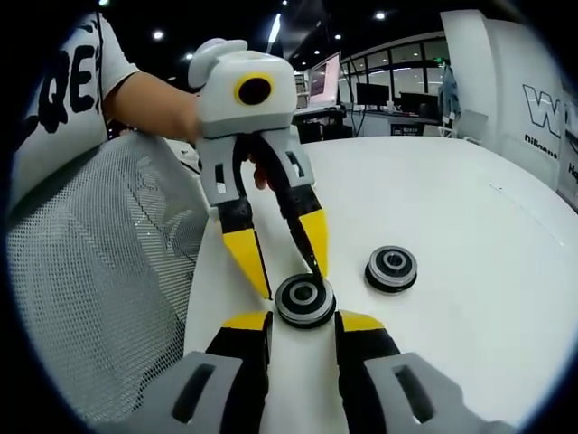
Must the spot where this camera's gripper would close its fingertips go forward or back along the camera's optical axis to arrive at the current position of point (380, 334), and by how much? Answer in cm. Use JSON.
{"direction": "back", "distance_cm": 5.9}

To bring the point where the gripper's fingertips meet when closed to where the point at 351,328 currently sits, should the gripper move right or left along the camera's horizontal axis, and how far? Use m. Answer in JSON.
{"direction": "right", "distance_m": 0.021}

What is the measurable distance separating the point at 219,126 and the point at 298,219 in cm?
9.1

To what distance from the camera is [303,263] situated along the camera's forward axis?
177 millimetres

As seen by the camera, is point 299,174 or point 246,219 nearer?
point 246,219

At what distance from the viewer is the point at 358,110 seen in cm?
201.2

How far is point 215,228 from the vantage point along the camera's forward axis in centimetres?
24.7

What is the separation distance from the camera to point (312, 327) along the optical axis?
116 mm

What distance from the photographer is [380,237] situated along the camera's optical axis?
19.1cm

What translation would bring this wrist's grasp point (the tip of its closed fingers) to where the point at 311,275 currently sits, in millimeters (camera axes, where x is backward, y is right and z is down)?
(-15, 7, -21)

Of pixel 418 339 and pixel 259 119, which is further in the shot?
pixel 259 119

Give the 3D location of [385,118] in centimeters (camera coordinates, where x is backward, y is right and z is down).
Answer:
(-161.7, 90.7, -105.8)

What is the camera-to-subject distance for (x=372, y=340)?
63 millimetres

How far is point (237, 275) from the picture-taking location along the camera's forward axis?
173 mm

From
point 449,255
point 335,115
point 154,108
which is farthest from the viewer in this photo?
point 335,115

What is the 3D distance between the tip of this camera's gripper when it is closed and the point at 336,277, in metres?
0.047

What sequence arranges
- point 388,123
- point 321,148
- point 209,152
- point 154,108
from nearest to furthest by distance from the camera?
point 209,152 < point 154,108 < point 321,148 < point 388,123

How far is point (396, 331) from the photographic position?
0.350ft

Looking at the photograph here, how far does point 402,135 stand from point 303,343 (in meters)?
2.171

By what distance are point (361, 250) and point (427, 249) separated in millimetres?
74

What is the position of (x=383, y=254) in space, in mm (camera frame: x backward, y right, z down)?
(-148, 73, 28)

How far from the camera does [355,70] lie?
323.0cm

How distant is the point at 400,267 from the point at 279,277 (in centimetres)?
10.4

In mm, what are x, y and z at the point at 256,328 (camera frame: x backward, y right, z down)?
(-86, -21, 55)

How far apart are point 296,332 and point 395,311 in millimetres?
76

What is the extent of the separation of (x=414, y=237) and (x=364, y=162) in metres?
0.257

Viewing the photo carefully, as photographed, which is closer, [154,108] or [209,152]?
[209,152]
